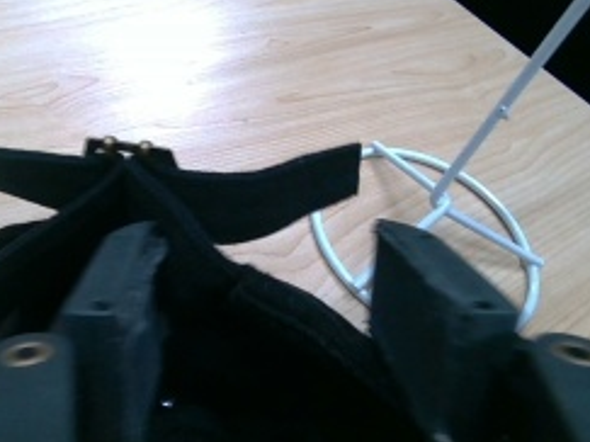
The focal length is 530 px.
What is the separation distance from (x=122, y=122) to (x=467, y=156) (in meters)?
0.19

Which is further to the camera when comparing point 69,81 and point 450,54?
point 450,54

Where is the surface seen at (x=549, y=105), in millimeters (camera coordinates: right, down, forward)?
(202, -93, 462)

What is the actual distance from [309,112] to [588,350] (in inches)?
11.75

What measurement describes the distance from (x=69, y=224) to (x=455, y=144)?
0.33 metres

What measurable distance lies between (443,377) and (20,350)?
5.9cm

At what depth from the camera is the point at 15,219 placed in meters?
0.23

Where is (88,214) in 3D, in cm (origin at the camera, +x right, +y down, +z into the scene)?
(-4.4, -0.1, 10.8)

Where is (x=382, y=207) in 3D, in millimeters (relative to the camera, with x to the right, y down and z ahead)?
(50, -8, 321)

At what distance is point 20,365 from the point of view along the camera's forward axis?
2.35 inches

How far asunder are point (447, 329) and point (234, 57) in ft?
1.08

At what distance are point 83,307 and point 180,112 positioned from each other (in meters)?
0.26

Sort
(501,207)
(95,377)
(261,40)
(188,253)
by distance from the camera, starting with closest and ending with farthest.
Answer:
(95,377)
(188,253)
(501,207)
(261,40)

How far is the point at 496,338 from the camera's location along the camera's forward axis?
77mm

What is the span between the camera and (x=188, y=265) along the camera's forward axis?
99 mm

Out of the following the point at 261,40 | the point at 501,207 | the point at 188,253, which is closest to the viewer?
the point at 188,253

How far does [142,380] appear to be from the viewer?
7.7 cm

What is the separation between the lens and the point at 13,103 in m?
0.28

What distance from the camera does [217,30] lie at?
1.271 ft

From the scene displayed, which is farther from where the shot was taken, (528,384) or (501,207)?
(501,207)

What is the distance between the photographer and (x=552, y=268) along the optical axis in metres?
0.34

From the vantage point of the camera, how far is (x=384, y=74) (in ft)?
1.37

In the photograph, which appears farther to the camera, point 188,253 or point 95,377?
point 188,253
